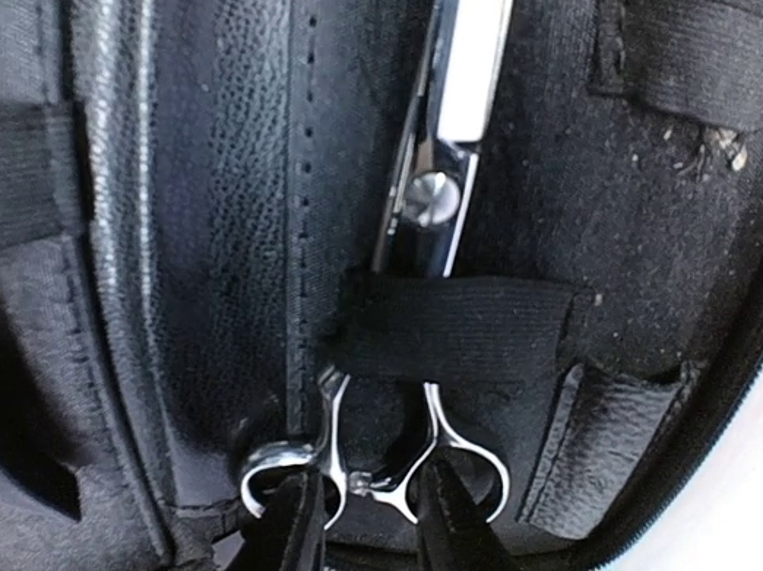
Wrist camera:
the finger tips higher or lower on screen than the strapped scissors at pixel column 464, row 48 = lower
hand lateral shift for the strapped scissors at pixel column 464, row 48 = 12 millimetres right
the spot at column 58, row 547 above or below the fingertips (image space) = below
